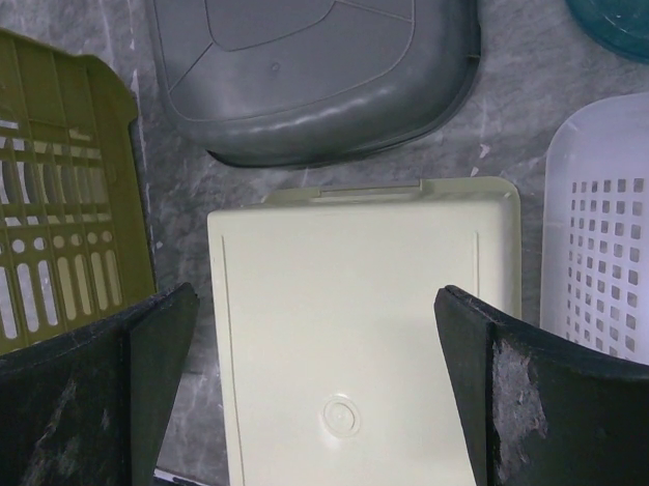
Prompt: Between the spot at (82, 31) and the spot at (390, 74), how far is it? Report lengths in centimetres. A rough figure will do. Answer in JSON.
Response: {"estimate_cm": 37}

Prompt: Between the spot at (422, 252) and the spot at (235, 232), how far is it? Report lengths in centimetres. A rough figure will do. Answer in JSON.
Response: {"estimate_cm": 13}

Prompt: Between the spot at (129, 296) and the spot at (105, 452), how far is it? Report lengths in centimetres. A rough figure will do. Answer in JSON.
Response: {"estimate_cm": 32}

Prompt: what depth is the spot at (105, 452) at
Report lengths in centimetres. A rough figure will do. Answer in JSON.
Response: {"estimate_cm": 9}

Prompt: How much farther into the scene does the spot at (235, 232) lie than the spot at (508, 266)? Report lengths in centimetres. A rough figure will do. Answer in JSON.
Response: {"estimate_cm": 6}

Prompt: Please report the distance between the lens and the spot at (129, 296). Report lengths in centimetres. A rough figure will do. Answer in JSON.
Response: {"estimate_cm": 38}

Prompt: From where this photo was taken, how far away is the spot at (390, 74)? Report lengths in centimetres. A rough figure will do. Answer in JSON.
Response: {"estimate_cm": 24}

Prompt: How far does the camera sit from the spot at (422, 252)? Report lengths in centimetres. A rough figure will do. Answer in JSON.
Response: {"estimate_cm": 22}

